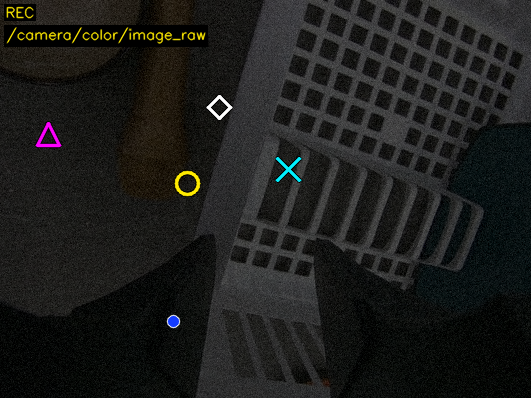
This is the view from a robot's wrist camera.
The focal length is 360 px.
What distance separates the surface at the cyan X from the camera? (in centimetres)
Close to 29.6 cm.
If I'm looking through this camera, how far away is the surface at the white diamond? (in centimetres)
I'd estimate 28.3 cm.
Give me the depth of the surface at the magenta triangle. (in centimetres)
It's roughly 25.7 cm from the lens.
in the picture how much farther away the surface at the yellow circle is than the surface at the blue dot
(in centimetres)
The surface at the yellow circle is 20.4 cm farther back.
